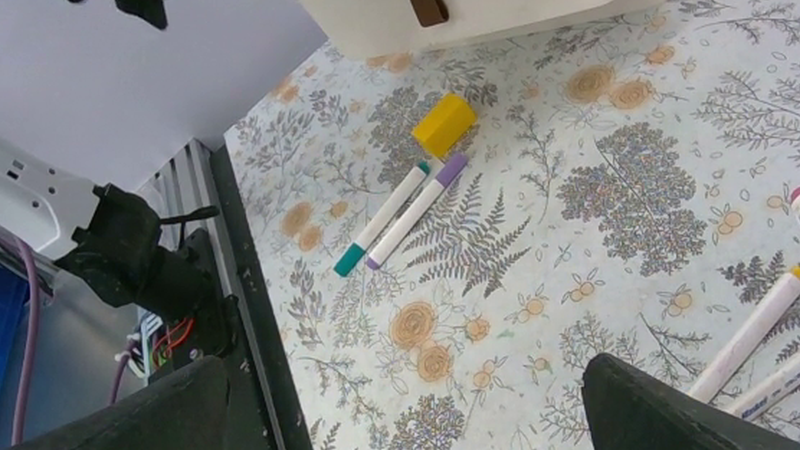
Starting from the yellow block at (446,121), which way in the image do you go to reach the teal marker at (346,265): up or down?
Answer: down
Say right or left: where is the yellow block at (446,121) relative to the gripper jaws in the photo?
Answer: right
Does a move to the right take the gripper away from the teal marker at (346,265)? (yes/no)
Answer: yes
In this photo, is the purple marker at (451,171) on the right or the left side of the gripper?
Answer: right
